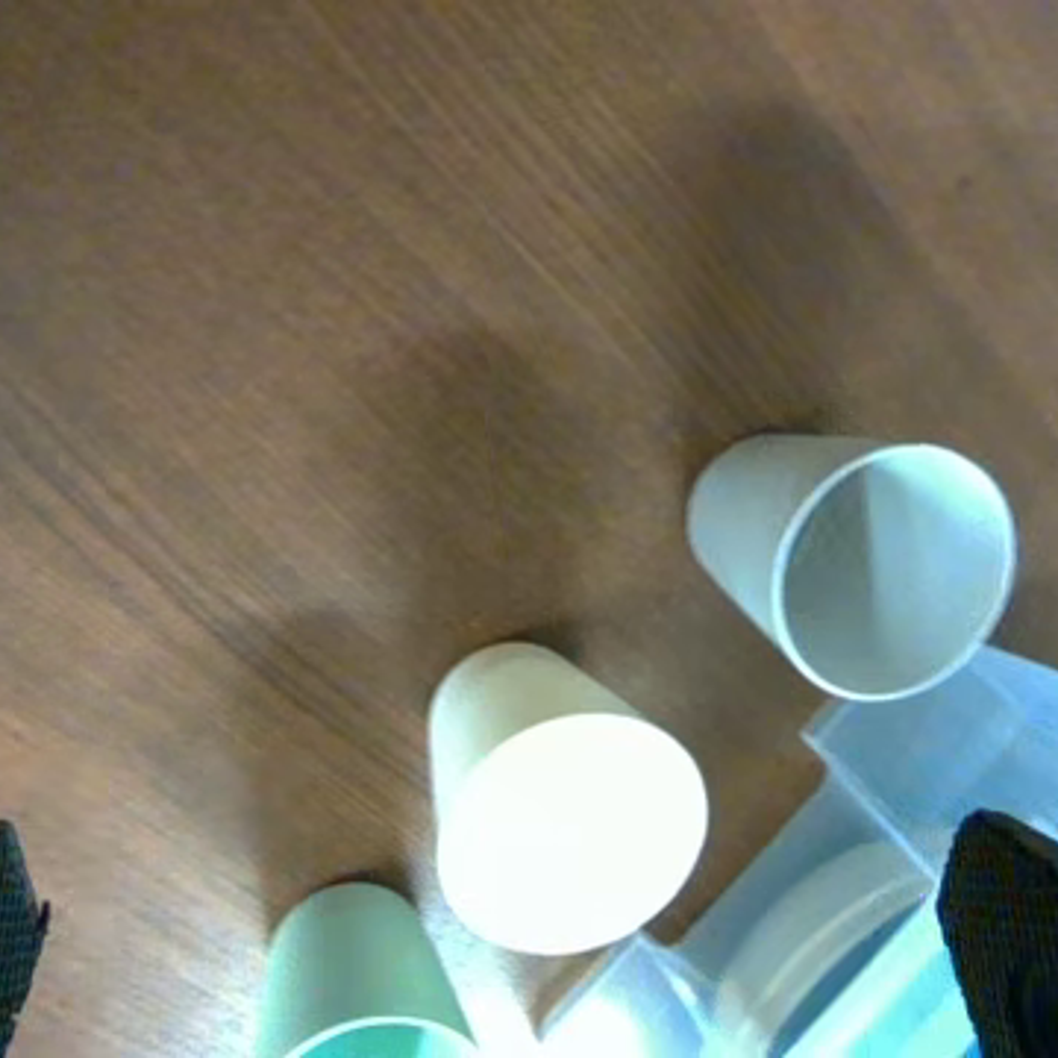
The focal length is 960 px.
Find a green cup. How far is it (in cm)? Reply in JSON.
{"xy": [357, 994], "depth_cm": 28.0}
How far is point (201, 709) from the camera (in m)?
0.322
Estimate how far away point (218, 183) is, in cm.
28.3
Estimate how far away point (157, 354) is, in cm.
29.1
